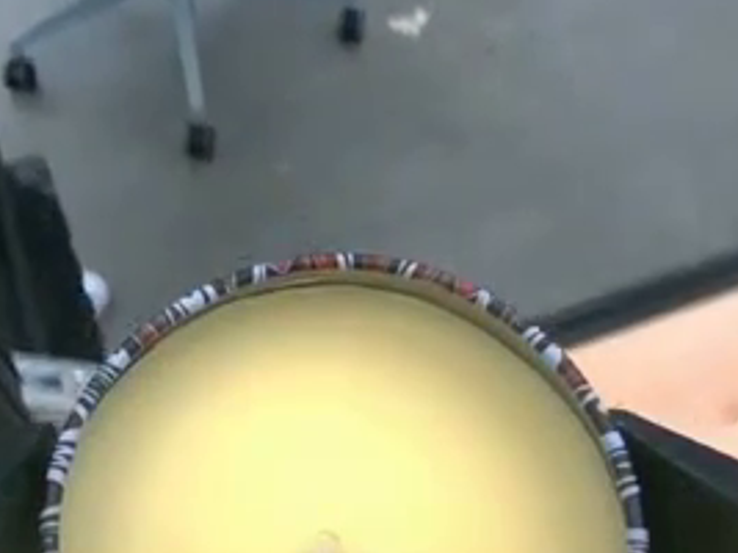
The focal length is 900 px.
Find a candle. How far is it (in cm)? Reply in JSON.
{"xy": [341, 546], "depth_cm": 9.7}
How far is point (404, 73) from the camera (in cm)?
166.3
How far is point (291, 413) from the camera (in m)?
0.104
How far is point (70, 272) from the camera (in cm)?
44.9
